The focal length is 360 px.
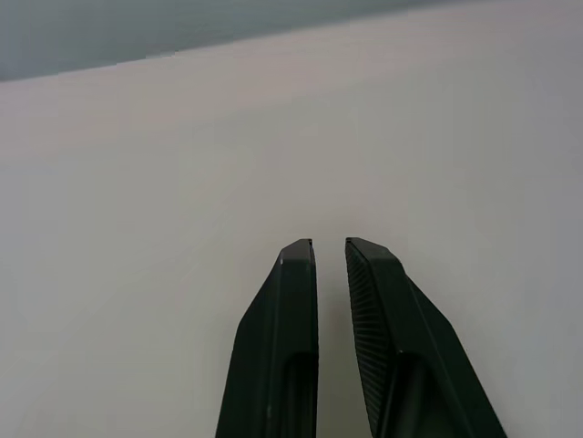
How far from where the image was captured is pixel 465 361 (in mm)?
61

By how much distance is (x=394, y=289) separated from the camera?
0.226 feet
